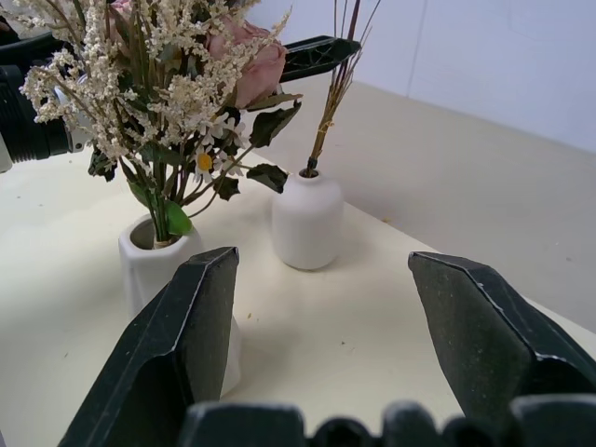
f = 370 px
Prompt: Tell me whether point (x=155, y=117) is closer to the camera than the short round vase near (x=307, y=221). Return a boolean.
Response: True

